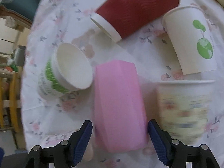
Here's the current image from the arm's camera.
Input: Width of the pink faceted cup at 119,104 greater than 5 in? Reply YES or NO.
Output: NO
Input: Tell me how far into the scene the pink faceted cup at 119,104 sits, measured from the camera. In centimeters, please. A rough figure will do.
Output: approx. 10 cm
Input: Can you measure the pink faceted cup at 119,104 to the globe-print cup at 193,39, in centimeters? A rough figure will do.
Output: approx. 11 cm
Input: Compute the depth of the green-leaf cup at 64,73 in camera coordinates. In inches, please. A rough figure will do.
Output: approx. 4 in
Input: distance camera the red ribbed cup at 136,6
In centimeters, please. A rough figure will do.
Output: approx. 10 cm
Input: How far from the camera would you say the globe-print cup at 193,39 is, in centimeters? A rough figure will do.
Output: approx. 8 cm
